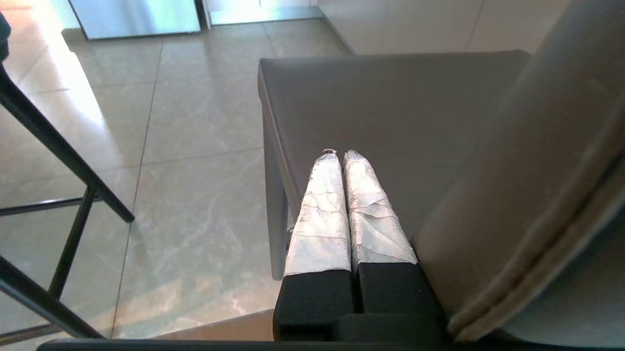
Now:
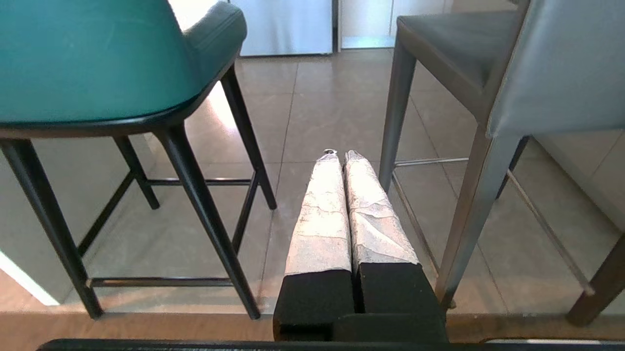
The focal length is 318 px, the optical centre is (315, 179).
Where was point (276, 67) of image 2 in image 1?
[136, 51]
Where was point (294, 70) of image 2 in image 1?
[157, 53]
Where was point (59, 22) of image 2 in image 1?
out of view
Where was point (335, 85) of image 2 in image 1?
[203, 68]
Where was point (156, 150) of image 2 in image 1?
out of view
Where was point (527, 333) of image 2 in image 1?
hidden
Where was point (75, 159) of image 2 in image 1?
out of view
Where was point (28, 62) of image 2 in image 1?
out of view
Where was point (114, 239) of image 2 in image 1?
out of view
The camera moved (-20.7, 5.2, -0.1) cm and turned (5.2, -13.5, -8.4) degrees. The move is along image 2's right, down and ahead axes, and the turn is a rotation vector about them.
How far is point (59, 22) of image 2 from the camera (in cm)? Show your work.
Match in image 1: out of view, so can't triangulate
Depth by eye: about 31.6 cm
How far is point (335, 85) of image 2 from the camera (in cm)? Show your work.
Match in image 1: (203, 68)
Lens distortion: small
Corrected for the turn = (203, 68) rotated by (-5.2, 13.5, 8.4) degrees = (298, 95)
Disparity in x = 298 - 335 = -37 px
Pixels from centre = 298 - 315 = -17 px
Depth = (focal length * move right - pixels from centre * move ahead) / disparity = (318 * (-20.7) - (-17) * (-0.1)) / (-37) = (-6582.6 - 1.7) / (-37) = -6584.3 / (-37) = 178.0 cm
